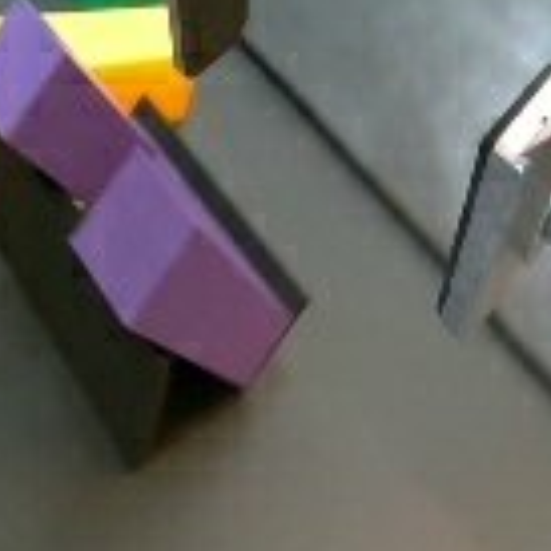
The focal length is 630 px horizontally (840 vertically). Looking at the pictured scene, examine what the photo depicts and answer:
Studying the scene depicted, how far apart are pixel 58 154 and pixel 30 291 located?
2.31 inches

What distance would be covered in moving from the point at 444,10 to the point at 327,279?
184 millimetres

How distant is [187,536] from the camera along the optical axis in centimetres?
23.0

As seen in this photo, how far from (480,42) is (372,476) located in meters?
0.252

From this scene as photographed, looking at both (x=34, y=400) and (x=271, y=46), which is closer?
(x=34, y=400)

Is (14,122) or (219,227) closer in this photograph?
(14,122)

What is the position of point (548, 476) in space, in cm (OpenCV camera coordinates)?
(14.2, 7.8, 32.1)

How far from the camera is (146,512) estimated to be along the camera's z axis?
23.0 centimetres

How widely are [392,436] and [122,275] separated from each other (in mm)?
162

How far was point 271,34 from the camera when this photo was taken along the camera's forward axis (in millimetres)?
471

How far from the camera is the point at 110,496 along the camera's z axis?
0.229m

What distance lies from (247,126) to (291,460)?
198 mm

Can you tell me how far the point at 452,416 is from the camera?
1.054 feet

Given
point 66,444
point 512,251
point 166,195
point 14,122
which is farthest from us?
point 66,444

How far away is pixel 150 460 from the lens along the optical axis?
24.2cm

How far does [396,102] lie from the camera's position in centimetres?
42.7

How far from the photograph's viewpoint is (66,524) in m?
0.217

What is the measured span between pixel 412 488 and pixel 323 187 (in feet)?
0.557

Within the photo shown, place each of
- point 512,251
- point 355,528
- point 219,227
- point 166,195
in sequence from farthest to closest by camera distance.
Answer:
point 219,227, point 355,528, point 166,195, point 512,251

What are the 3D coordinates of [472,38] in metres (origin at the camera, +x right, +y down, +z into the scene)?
(0.133, -0.120, 0.423)

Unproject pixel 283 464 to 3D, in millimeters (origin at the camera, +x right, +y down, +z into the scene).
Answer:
(4, 60, 265)

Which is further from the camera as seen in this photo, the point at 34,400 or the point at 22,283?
the point at 22,283

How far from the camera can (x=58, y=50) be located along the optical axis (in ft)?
0.684
